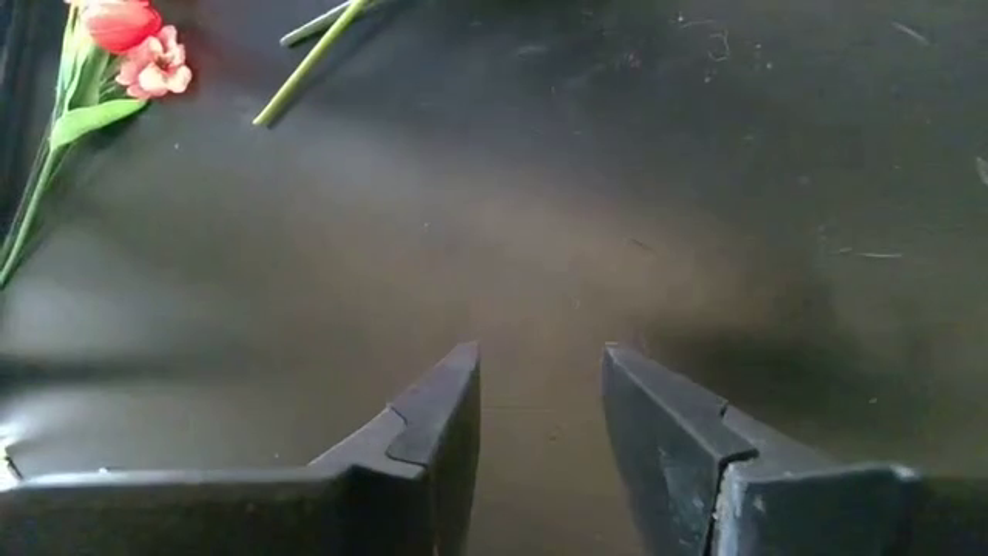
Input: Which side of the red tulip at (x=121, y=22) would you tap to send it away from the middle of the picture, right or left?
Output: right
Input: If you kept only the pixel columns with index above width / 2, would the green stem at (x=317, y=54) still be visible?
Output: no
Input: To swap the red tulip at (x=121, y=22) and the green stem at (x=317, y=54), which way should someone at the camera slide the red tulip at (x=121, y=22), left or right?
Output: right
